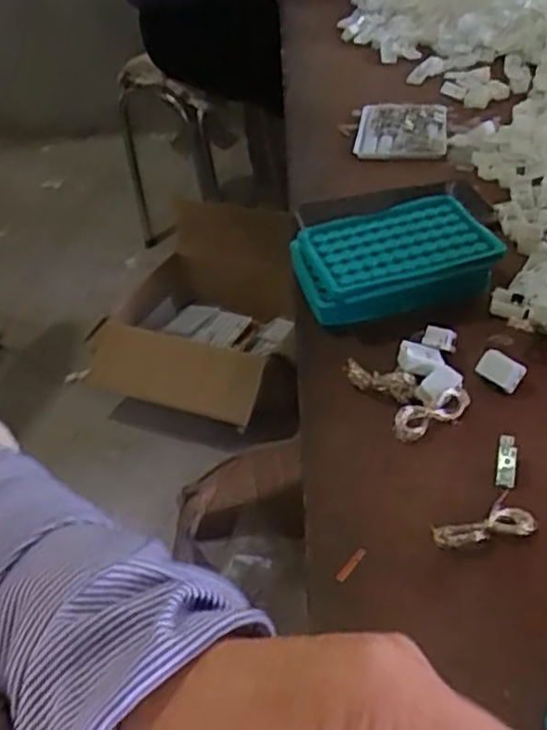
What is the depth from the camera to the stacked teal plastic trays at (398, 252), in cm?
56.1
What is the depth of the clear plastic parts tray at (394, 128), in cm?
79.6
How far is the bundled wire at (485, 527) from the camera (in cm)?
38.8
